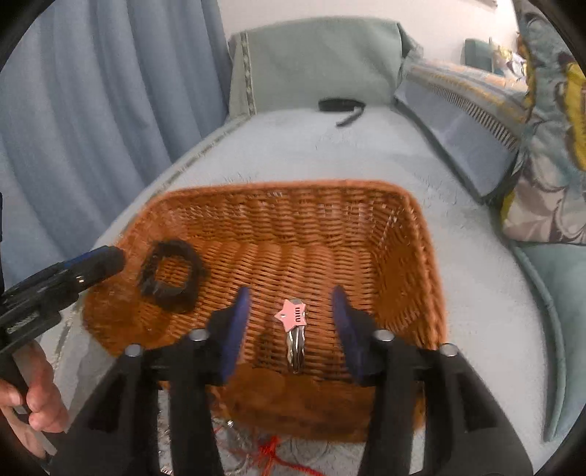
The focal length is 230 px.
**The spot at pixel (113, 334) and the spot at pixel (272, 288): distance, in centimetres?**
15.5

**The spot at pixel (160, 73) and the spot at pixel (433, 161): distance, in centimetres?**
82.9

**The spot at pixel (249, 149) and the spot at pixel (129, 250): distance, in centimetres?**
37.7

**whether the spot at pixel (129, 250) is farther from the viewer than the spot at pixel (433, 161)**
Nope

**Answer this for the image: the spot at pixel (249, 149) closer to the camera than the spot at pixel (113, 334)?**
Nope

